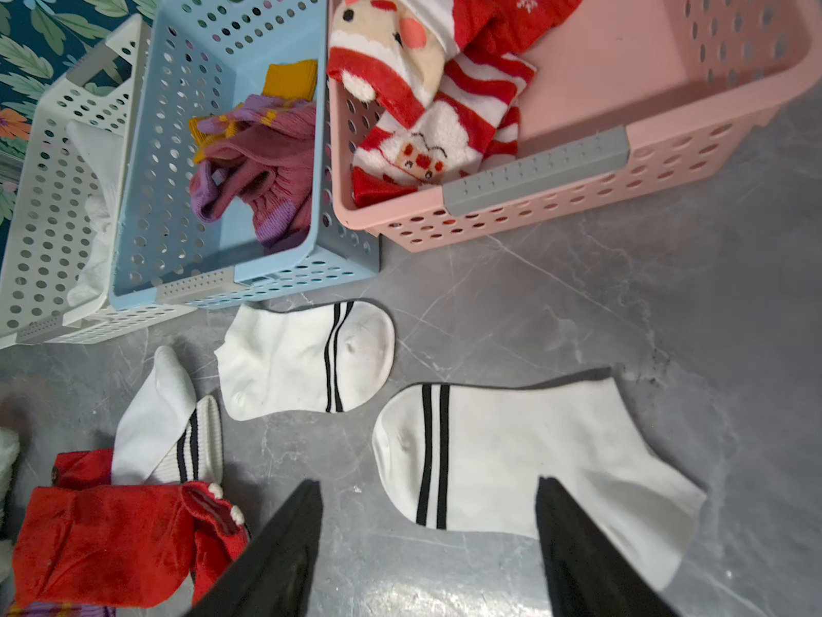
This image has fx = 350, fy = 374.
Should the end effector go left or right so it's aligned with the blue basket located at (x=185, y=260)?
left
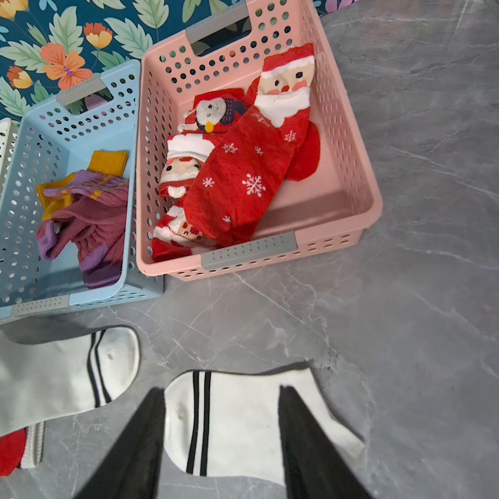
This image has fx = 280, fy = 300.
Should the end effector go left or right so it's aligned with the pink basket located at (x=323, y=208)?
right
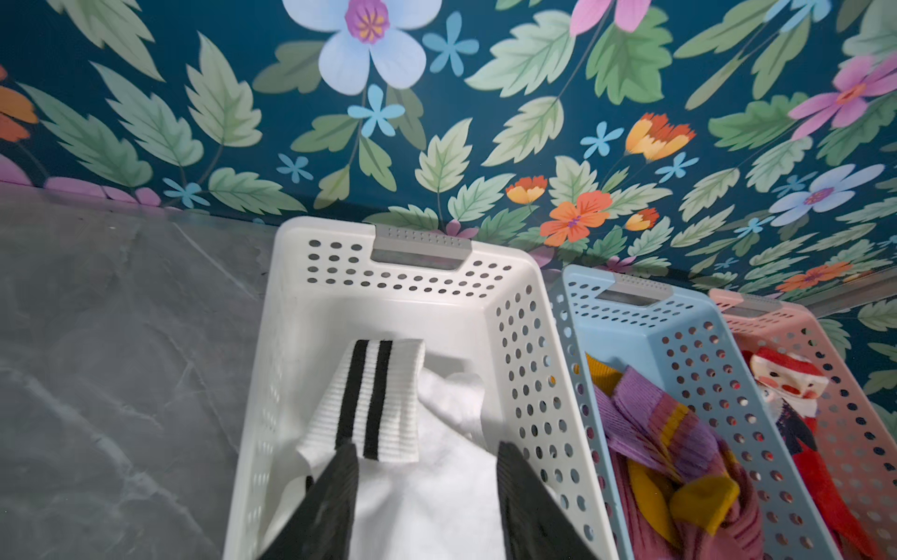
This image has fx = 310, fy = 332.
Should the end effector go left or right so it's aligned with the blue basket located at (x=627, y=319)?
right
